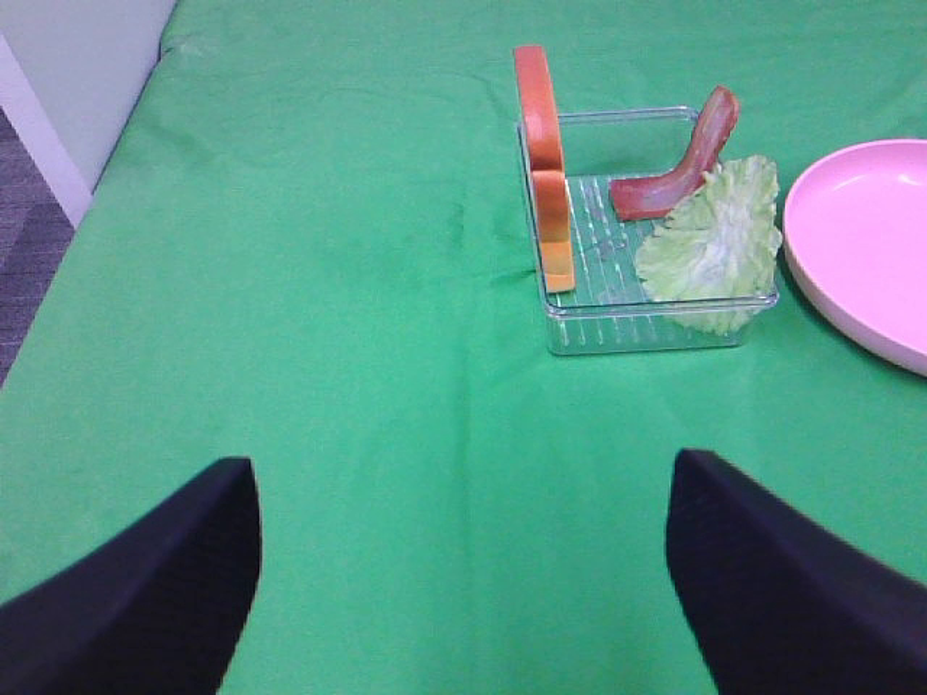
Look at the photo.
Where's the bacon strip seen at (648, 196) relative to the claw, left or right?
With respect to the fingers, the bacon strip seen at (648, 196) is located on the right.
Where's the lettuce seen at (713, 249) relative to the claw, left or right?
With respect to the fingers, the lettuce seen at (713, 249) is located on the right.
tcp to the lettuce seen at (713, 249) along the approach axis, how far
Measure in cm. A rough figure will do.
Ignoring sideways offset, the lettuce seen at (713, 249) is ahead of the fingertips along the tool axis by 35 centimeters.
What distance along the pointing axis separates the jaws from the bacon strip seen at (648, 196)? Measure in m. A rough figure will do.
The approach-axis offset between the TCP and the bacon strip seen at (648, 196) is 0.42 meters.
